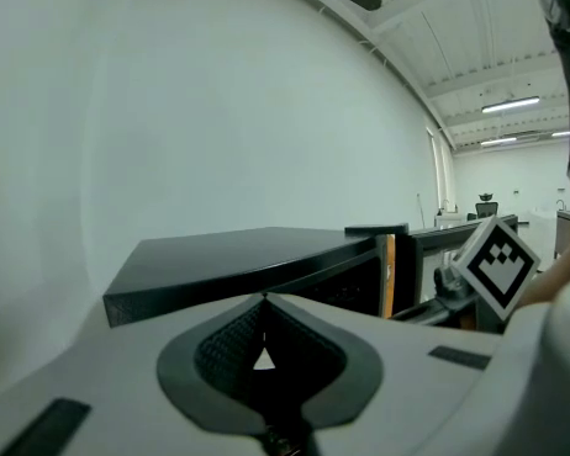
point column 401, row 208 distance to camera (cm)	165.4
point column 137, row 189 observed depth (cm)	47.1
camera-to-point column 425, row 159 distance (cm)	232.3
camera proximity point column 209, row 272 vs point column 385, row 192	point column 209, row 272
